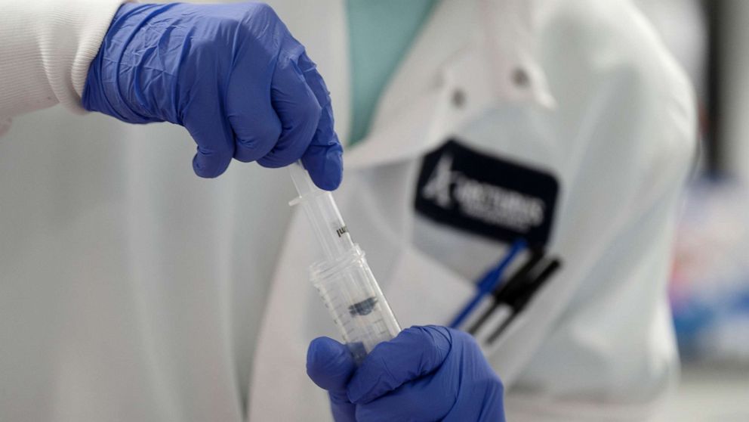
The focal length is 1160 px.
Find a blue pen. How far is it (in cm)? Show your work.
Position in the image: (489, 282)
Edge pixels: (452, 327), (522, 240)
Apparent span = sqrt((522 - 452)^2 + (327 - 240)^2) = 112 px
True span: about 7.6 cm
Distance from the camera = focal length * true span / apparent span = 1160 * 7.6 / 112 = 78.7 cm
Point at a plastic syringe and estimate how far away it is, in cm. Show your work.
Position in the image: (343, 272)
Edge pixels: (298, 163), (374, 346)
Apparent span = sqrt((374 - 298)^2 + (346 - 163)^2) = 198 px
True span: about 10.2 cm
Distance from the camera = focal length * true span / apparent span = 1160 * 10.2 / 198 = 59.8 cm
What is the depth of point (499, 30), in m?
0.791
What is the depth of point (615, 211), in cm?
80.9
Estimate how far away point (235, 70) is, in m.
0.561
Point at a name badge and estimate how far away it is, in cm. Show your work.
Position in the image: (486, 195)
Edge pixels: (420, 175), (553, 215)
Apparent span = sqrt((553 - 420)^2 + (215 - 175)^2) = 139 px
True span: about 9.4 cm
Distance from the camera = focal length * true span / apparent span = 1160 * 9.4 / 139 = 78.4 cm
